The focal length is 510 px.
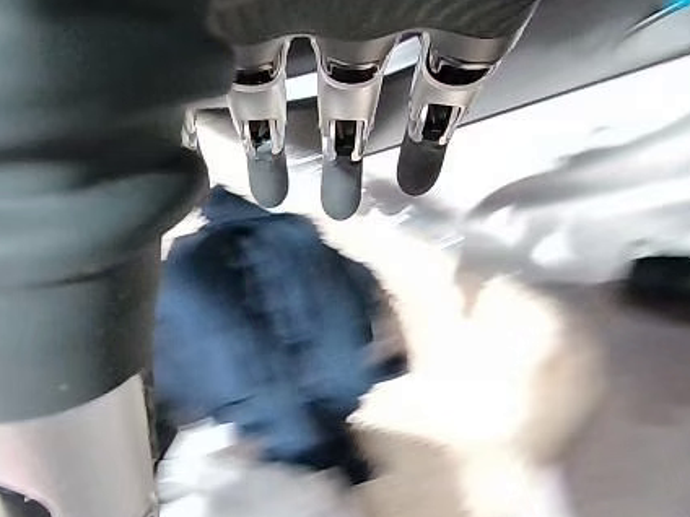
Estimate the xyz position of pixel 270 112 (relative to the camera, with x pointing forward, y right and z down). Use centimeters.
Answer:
(16.3, -2.3, -4.4)

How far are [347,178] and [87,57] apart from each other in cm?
14.3

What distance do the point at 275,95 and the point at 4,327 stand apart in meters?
0.118

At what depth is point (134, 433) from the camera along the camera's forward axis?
7.3 centimetres

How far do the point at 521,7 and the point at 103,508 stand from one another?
0.103 metres

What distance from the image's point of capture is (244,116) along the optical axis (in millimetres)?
162

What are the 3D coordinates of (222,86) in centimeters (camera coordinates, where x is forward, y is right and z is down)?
(6.4, -1.5, -2.0)

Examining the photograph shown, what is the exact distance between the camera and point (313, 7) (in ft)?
0.266

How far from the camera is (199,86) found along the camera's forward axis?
0.060 meters

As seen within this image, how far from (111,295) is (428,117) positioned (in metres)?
0.127

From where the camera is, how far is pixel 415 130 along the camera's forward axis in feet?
0.584

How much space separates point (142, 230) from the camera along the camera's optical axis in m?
0.059

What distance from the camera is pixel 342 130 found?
17.3 centimetres

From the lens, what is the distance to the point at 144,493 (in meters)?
0.077

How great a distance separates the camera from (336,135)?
0.574 ft

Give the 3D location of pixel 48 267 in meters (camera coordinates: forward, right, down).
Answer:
(0.054, -0.033, 0.001)

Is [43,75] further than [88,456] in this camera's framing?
No
